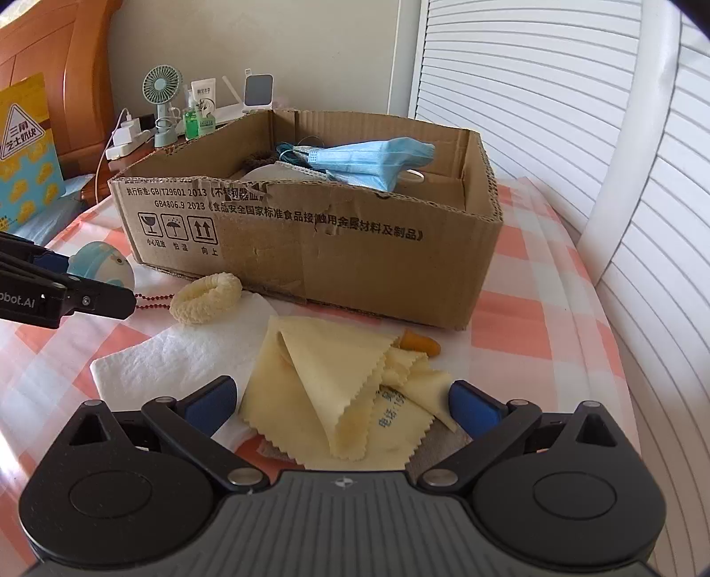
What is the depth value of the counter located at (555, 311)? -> 20.3 centimetres from the camera.
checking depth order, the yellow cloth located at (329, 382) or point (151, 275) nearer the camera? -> Should be the yellow cloth located at (329, 382).
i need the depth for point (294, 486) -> Its depth is about 5.8 centimetres.
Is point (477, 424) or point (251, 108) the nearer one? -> Point (477, 424).
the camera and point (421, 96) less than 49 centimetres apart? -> No.
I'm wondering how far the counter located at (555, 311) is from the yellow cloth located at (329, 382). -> My estimate is 17.6 centimetres.
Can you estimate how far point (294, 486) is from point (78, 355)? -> I'd say 19.2 centimetres.
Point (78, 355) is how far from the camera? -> It's about 16.1 centimetres away.
